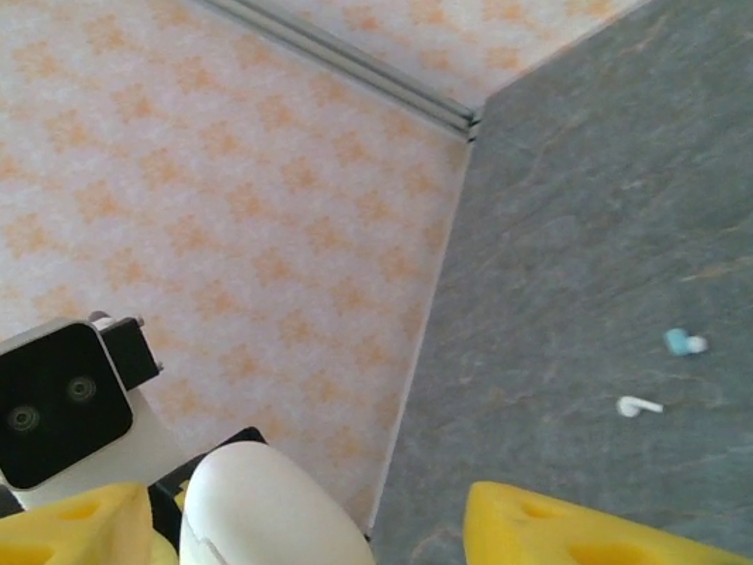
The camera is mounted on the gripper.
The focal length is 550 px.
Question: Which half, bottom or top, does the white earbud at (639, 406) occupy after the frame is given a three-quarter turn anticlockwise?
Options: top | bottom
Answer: bottom

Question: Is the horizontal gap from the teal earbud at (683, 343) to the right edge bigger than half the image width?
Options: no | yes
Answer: no

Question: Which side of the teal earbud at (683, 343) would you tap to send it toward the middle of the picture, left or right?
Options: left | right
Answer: right

